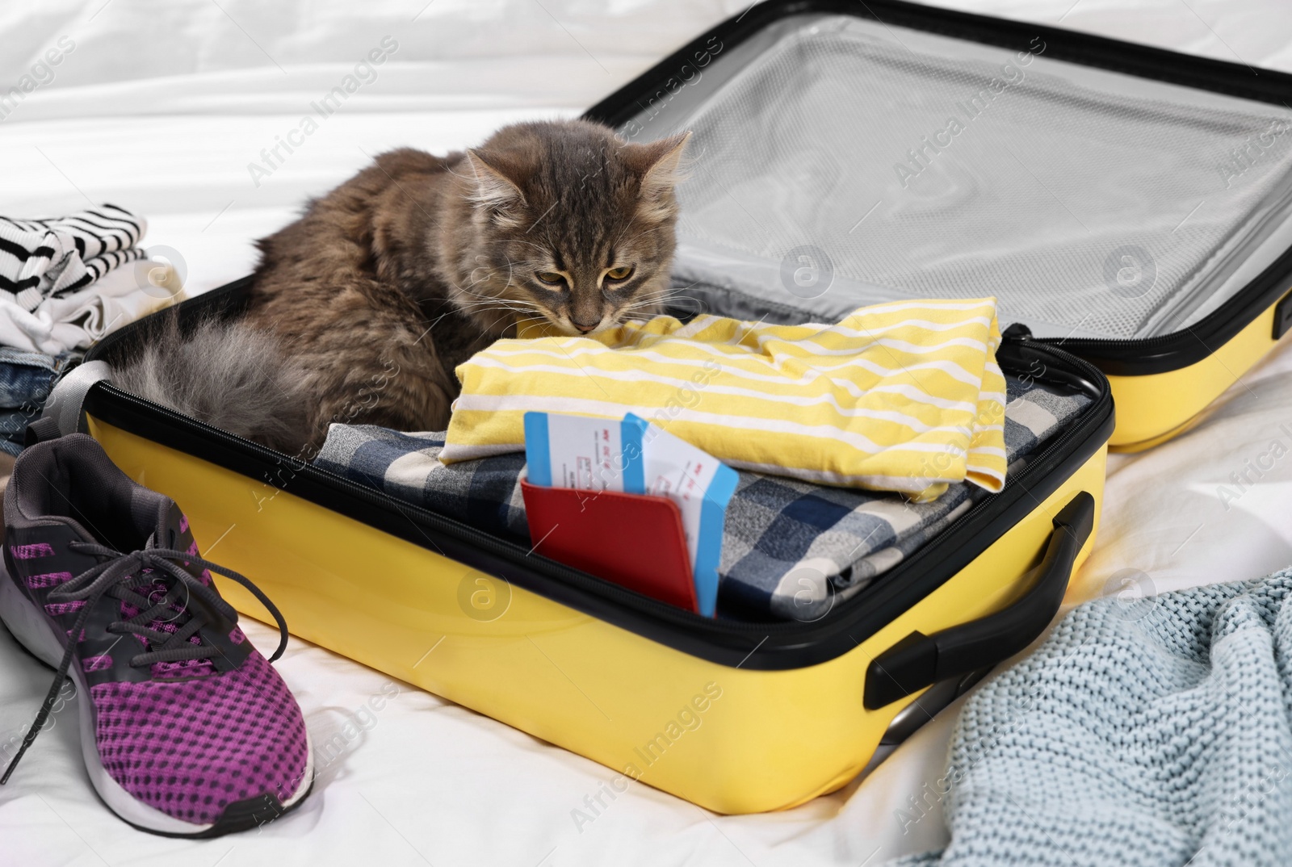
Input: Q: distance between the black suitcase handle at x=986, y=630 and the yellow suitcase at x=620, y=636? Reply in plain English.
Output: 6.7 in
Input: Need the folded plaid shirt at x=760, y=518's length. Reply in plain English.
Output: Estimated 14.2 in.
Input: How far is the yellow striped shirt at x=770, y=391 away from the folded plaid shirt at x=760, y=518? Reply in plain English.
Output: About 2.9 in.
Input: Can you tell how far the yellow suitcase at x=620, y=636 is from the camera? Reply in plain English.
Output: About 30.8 in from the camera.
